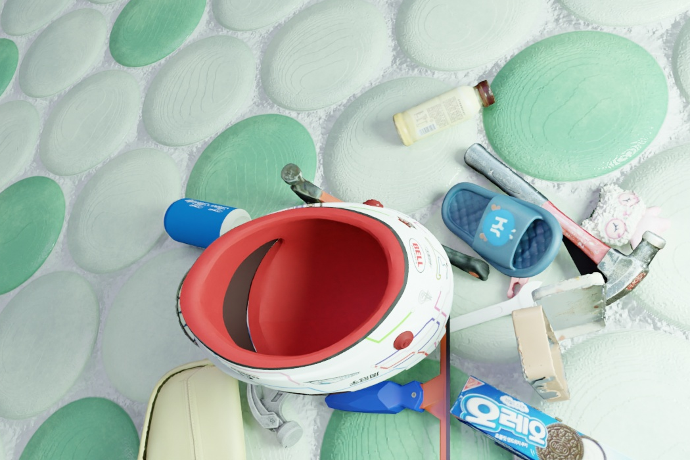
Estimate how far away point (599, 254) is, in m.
0.820
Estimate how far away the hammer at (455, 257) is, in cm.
89.7
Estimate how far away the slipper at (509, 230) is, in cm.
83.5
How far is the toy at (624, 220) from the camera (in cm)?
80.4
